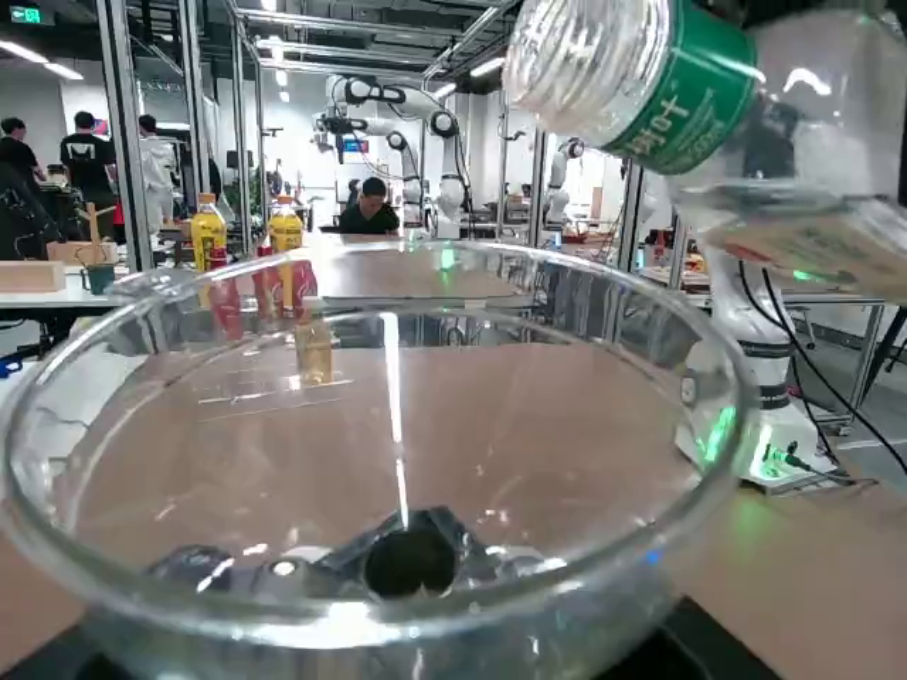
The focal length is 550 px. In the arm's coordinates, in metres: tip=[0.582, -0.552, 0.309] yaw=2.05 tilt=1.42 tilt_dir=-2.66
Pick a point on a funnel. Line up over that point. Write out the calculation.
Funnel: at (384, 427)
Where the gripper would land: (426, 526)
Error right in the image ≈ -0.013 m
Error up in the image ≈ 0.011 m
Image right, in the arm's axes = (cos(yaw), sin(yaw)) = (cos(2.05), sin(2.05)) = (-0.461, 0.887)
Image up, in the arm's axes = (-sin(yaw), cos(yaw)) = (-0.887, -0.461)
Move = error right × image right + error up × image up = -0.013 × (-0.461, 0.887) + 0.011 × (-0.887, -0.461) = (-0.004, -0.017) m
New position = tip + move = (0.582, -0.552) + (-0.004, -0.017) = (0.578, -0.569) m
Length of the move = √((-0.004)² + (-0.017)²) = 0.017 m
Lined up before the move (within 0.02 m)? 0.017 < 0.02, so yes
